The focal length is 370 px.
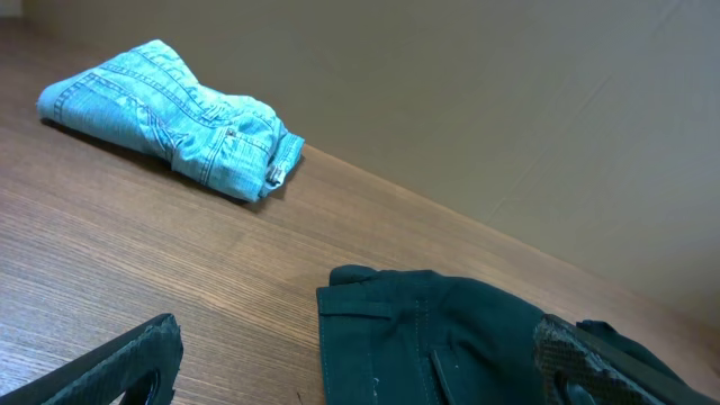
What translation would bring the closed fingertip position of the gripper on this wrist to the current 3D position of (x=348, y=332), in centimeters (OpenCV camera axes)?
(-1.0, 7.9, 22.2)

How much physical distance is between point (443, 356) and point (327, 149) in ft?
1.268

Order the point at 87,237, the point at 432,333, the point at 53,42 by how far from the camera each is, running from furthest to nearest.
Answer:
the point at 53,42
the point at 432,333
the point at 87,237

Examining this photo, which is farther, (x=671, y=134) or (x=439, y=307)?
(x=671, y=134)

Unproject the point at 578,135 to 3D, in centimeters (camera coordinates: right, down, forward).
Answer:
(33.9, -10.6, 56.4)

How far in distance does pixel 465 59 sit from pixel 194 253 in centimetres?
44.1

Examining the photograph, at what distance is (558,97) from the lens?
54.0 centimetres

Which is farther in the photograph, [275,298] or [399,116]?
[399,116]

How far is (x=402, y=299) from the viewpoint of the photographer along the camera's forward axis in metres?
0.354

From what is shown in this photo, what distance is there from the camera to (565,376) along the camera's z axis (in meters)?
0.082

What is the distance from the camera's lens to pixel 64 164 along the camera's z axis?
337mm

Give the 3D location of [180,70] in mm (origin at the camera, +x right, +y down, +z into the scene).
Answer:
(-224, -165, 449)

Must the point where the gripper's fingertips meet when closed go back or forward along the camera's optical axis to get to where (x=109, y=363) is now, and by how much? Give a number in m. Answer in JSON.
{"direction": "back", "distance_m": 0.026}

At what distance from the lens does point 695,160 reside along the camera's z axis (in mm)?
566

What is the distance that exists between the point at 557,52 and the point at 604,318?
15.99 inches

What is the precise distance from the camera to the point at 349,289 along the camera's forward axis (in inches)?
13.73

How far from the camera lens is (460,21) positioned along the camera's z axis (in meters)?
0.502

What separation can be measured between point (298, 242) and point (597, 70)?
0.483m

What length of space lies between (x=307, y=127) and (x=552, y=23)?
1.263 feet

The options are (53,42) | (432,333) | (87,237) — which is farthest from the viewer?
(53,42)

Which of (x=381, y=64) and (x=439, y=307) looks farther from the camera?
(x=381, y=64)

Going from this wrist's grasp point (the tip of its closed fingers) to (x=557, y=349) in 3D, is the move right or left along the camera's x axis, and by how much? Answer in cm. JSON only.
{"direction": "right", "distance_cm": 4.7}

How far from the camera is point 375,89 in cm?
55.8

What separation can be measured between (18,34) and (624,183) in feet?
3.055

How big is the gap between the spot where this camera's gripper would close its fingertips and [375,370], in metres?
0.229

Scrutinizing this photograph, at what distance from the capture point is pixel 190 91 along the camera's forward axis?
44.5cm

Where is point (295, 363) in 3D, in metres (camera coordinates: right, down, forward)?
(-0.050, 0.121, 0.274)
